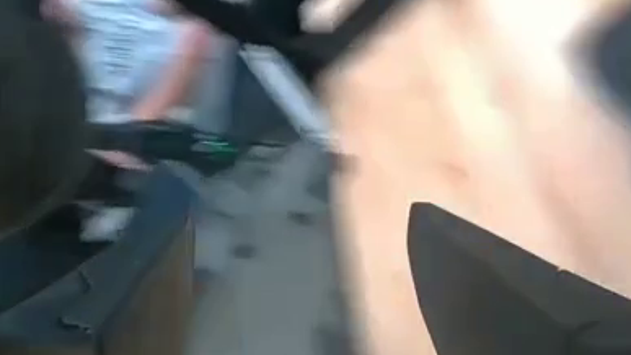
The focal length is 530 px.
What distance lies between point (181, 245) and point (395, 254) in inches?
16.64

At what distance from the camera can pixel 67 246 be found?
2070mm

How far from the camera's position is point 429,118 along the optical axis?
0.53 meters

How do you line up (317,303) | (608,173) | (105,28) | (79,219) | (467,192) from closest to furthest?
(608,173), (467,192), (317,303), (105,28), (79,219)

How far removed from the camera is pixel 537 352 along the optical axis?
7.2 centimetres

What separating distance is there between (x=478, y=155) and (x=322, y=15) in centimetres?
37.4

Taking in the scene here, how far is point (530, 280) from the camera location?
0.250 ft

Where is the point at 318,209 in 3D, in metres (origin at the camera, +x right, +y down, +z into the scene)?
(0.002, 0.035, 0.604)

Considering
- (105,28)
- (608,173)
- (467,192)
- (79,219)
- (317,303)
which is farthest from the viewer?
(79,219)

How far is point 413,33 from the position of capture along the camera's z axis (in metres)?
0.60

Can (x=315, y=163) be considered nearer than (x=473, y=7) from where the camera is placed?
No

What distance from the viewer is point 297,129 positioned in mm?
701

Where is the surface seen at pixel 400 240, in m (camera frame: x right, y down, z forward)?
(0.075, 0.056, 0.496)

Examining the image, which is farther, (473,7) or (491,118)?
(473,7)

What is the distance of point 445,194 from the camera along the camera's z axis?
1.563 feet

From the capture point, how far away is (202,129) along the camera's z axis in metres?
0.84

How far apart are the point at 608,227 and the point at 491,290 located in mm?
329

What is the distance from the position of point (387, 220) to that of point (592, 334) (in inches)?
17.92

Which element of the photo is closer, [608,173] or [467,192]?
[608,173]

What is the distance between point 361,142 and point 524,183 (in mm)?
205

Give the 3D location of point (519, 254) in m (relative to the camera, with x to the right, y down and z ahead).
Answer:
(0.031, 0.012, 0.085)

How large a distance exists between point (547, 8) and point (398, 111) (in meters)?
0.17

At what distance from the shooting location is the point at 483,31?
0.52m
